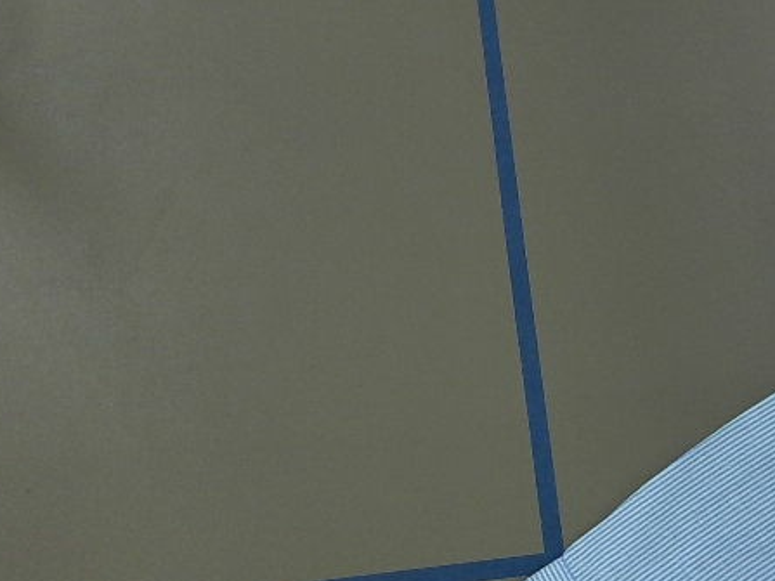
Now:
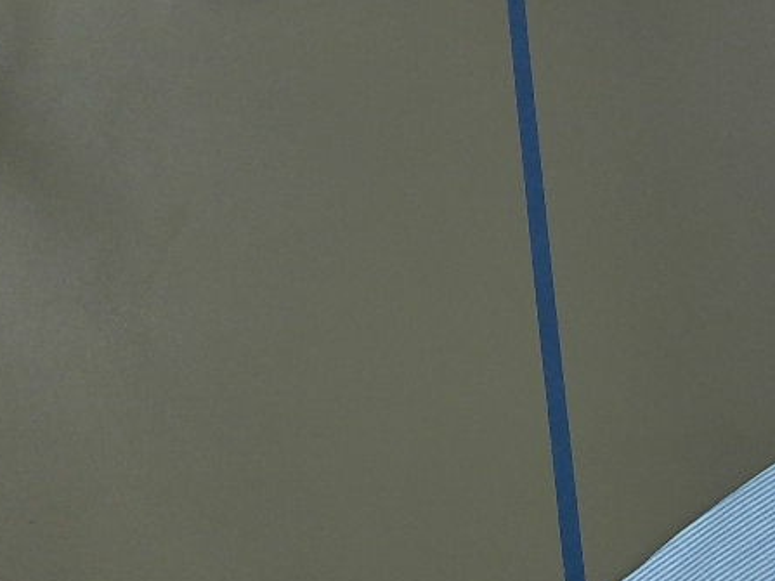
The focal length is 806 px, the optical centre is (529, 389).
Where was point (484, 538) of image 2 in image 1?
[459, 494]
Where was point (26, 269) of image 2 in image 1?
[21, 251]
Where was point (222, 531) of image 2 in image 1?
[210, 493]
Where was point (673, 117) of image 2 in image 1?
[635, 92]
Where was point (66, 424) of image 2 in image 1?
[60, 396]
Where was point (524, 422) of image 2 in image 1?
[496, 384]
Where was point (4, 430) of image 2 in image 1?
[1, 404]
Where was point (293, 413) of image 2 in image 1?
[276, 381]
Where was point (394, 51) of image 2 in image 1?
[368, 36]
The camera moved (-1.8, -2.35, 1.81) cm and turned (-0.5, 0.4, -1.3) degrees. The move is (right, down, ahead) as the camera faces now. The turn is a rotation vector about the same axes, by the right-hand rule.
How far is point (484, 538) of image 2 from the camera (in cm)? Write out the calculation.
Same point in image 1: (459, 494)
Lens distortion: small
With the camera's turn undone = (459, 494) rotated by (0.5, -0.4, 1.3) degrees = (451, 485)
Shift in y = 485 - 538 = -53 px
Pixels from centre = 485 - 389 = 96 px
Depth = (focal length · move down - pixels from centre · move ahead) / shift = (806 · (-2.35) - 96 · 1.81) / (-53) = (-1894.1 - 173.76) / (-53) = -2067.86 / (-53) = 39.0 cm
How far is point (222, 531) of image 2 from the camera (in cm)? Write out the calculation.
Same point in image 1: (210, 493)
Lens distortion: small
With the camera's turn undone = (210, 493) rotated by (0.5, -0.4, 1.3) degrees = (202, 479)
Shift in y = 479 - 531 = -52 px
Pixels from centre = 479 - 389 = 90 px
Depth = (focal length · move down - pixels from centre · move ahead) / shift = (806 · (-2.35) - 90 · 1.81) / (-52) = (-1894.1 - 162.9) / (-52) = -2057 / (-52) = 39.6 cm
